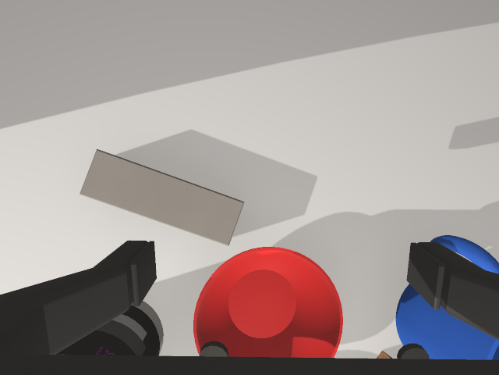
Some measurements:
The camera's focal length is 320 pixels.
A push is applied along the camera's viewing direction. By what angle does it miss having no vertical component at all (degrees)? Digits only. 85
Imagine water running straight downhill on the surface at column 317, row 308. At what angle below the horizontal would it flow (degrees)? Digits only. 54
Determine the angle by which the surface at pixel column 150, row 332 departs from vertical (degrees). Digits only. 0
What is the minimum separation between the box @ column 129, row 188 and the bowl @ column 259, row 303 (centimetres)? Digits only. 0.7
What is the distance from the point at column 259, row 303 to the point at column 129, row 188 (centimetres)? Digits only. 12.7
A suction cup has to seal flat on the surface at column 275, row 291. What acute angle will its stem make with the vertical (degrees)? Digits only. 0
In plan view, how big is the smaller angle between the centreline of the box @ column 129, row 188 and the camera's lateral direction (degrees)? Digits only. 20
